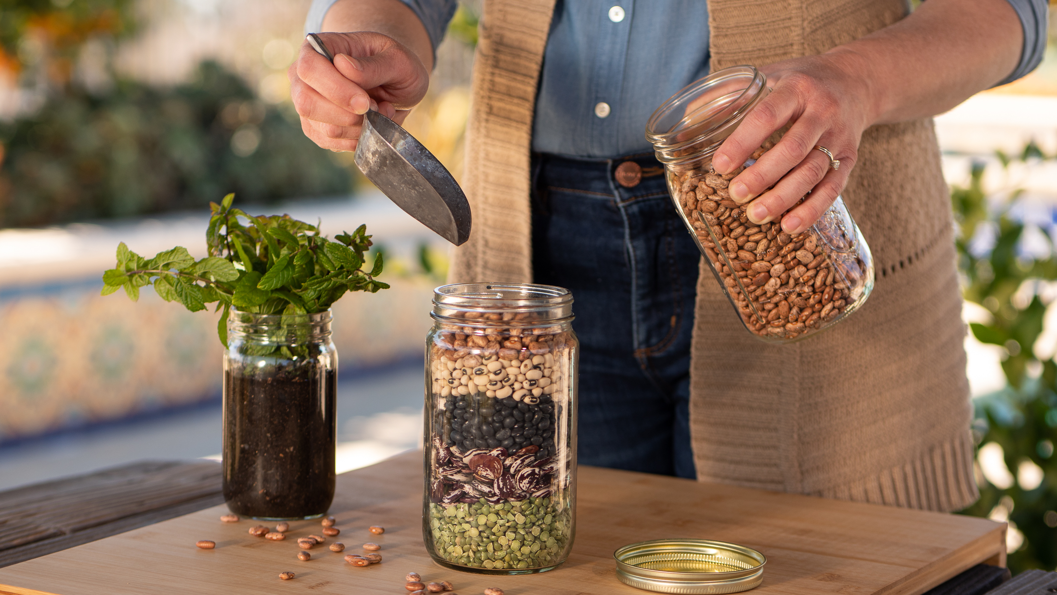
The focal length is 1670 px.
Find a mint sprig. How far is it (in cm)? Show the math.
Pixel: (254, 266)
Edge pixels: (104, 273), (381, 262)
Size in the image = √((381 - 104)² + (273 - 262)²) = 277 px
Real size ≈ 18.0 cm
Distance from the camera = focal length × real size / size in the image = 1670 × 18.0 / 277 = 108.5 cm
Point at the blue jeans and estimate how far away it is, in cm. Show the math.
Pixel: (621, 307)
Edge pixels: (590, 161), (657, 471)
Size in the image = √((657 - 590)² + (471 - 161)²) = 317 px
Real size ≈ 25.0 cm
Distance from the camera = focal length × real size / size in the image = 1670 × 25.0 / 317 = 131.7 cm
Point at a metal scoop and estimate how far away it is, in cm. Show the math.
Pixel: (409, 172)
Edge pixels: (308, 37), (464, 240)
Size in the image = √((464 - 308)² + (240 - 37)²) = 256 px
Real size ≈ 16.0 cm
Distance from the camera = focal length × real size / size in the image = 1670 × 16.0 / 256 = 104.4 cm
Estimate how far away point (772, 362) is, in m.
1.27
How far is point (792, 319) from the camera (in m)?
1.04
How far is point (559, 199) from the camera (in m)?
1.31
